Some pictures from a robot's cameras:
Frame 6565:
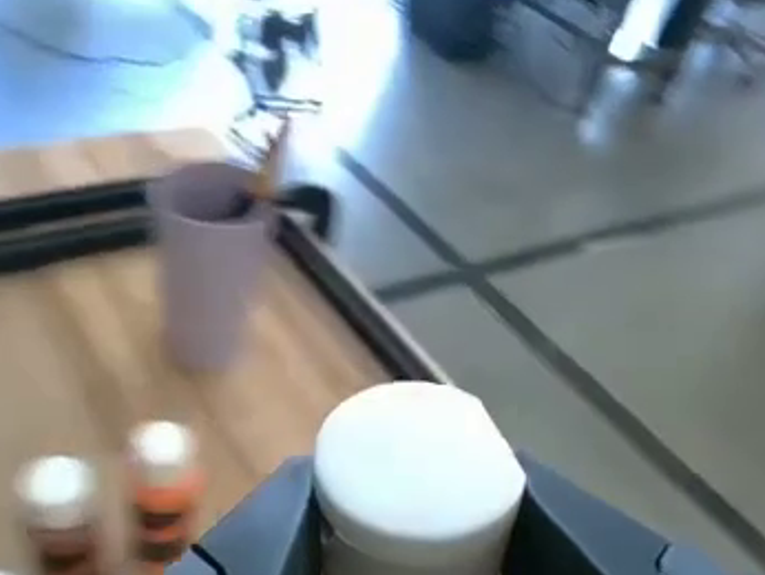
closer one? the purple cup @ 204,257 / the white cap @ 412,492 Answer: the white cap
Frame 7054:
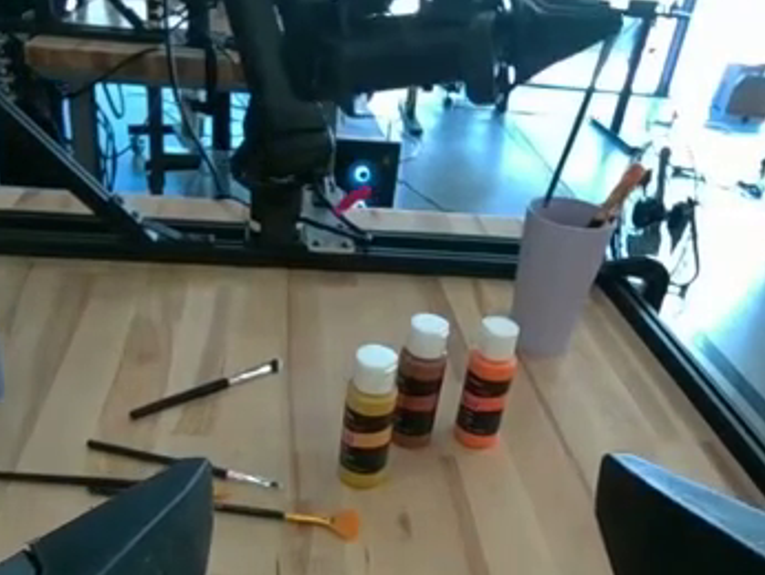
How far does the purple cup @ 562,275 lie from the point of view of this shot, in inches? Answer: roughly 24.4 inches
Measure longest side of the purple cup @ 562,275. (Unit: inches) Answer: roughly 5.6 inches
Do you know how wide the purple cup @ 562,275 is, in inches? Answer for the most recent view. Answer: roughly 2.6 inches
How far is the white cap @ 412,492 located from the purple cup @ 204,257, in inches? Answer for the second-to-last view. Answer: roughly 15.0 inches
